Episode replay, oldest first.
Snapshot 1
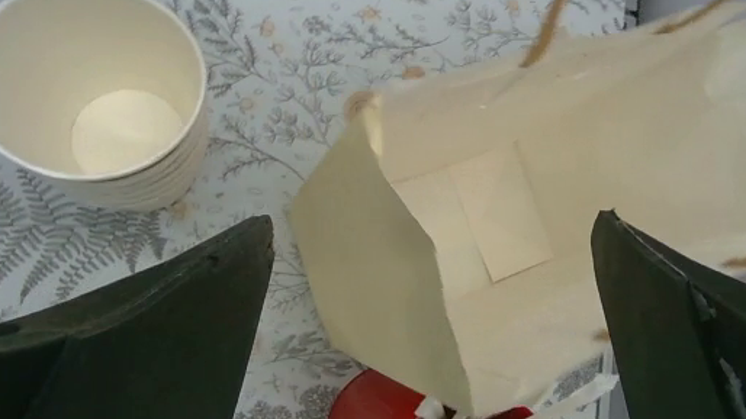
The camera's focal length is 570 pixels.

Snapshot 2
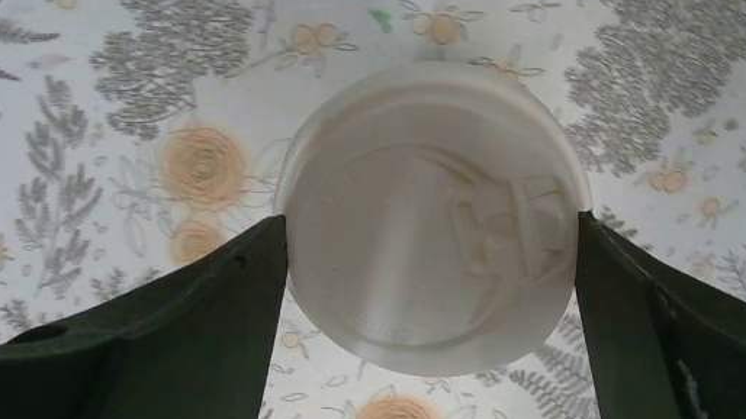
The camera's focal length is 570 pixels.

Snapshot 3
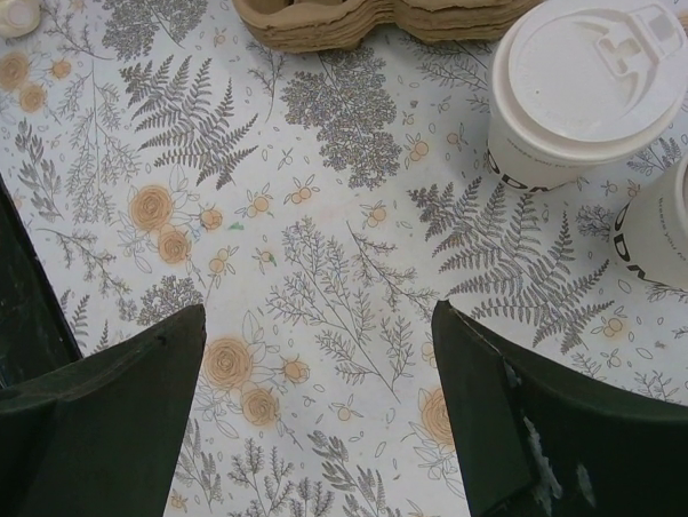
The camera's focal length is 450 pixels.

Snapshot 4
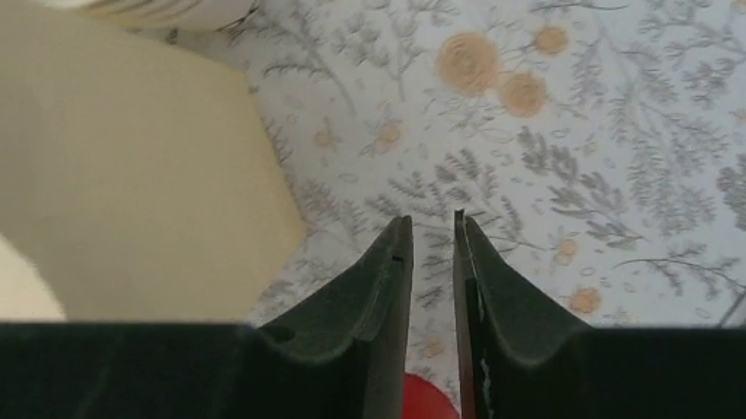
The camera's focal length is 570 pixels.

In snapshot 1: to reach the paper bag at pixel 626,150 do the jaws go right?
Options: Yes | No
Yes
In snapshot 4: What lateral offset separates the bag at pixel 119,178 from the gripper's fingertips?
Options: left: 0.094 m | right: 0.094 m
left: 0.094 m
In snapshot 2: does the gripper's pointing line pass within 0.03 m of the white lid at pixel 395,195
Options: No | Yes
Yes
